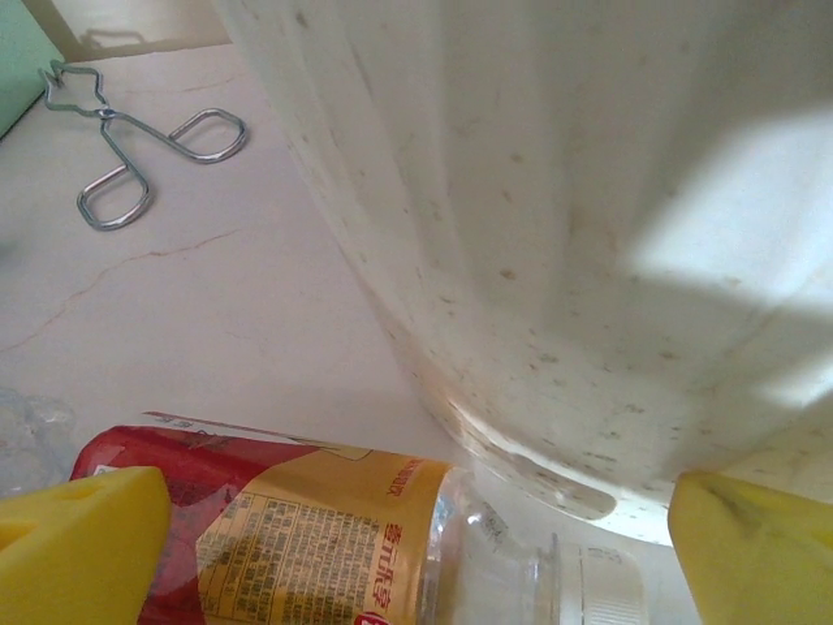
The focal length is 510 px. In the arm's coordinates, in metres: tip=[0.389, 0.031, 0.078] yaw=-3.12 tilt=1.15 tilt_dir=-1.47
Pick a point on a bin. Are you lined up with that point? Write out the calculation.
Bin: at (587, 235)
Going straight down, the gripper lands at: (428, 511)
Gap right in the image ≈ 0.027 m
Gap up in the image ≈ 0.010 m
Image right, in the arm's axes = (cos(yaw), sin(yaw)) = (cos(-3.12), sin(-3.12)) = (-1.000, -0.022)
Image up, in the arm's axes = (-sin(yaw), cos(yaw)) = (0.022, -1.000)
Move = gap right * image right + gap up * image up = 0.027 * (-1.000, -0.022) + 0.010 * (0.022, -1.000) = (-0.027, -0.011) m
New position = tip + move = (0.389, 0.031) + (-0.027, -0.011) = (0.362, 0.020) m
Distance to move = sqrt((-0.027)^2 + (-0.011)^2) = 0.029 m
Lined up (within 0.02 m)? 0.029 >= 0.02, so no
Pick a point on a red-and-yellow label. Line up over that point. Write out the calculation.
Red-and-yellow label: at (300, 534)
Going straight down, the gripper lands at: (428, 511)
Gap right in the image ≈ -0.025 m
Gap up in the image ≈ -0.004 m
Image right, in the arm's axes = (cos(yaw), sin(yaw)) = (cos(-3.12), sin(-3.12)) = (-1.000, -0.022)
Image up, in the arm's axes = (-sin(yaw), cos(yaw)) = (0.022, -1.000)
Move = gap right * image right + gap up * image up = -0.025 * (-1.000, -0.022) + (-0.004) * (0.022, -1.000) = (0.025, 0.005) m
New position = tip + move = (0.389, 0.031) + (0.025, 0.005) = (0.414, 0.036) m
Distance to move = sqrt(0.025^2 + 0.005^2) = 0.025 m
Lined up before the move (within 0.02 m)? 0.025 >= 0.02, so no
